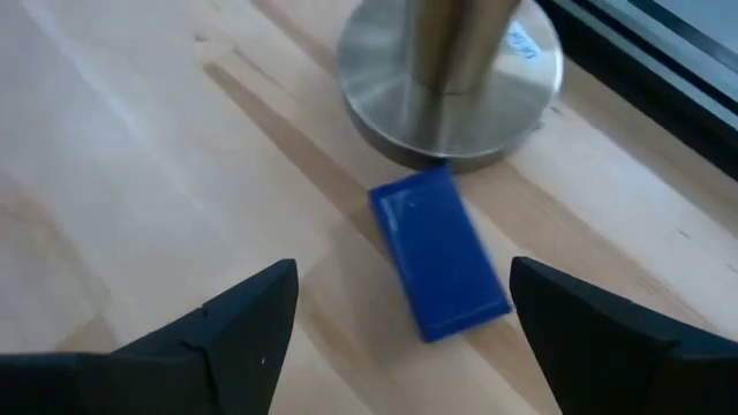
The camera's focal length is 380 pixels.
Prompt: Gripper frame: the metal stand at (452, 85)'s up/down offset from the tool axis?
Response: Move 1.9 in up.

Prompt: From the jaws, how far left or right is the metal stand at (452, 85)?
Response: For the metal stand at (452, 85): 0.8 in right.

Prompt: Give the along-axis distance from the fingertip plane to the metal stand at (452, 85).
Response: Estimated 2.5 in.

